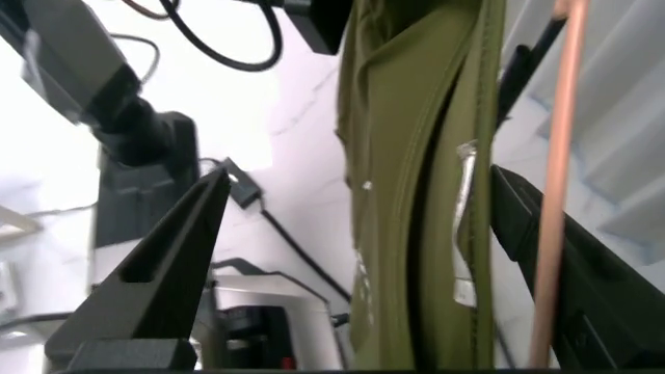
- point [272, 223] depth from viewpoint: 1237 mm
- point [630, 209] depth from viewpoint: 1035 mm
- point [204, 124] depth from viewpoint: 1464 mm
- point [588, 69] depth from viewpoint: 1076 mm
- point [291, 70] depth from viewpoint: 1612 mm
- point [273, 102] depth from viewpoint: 1519 mm
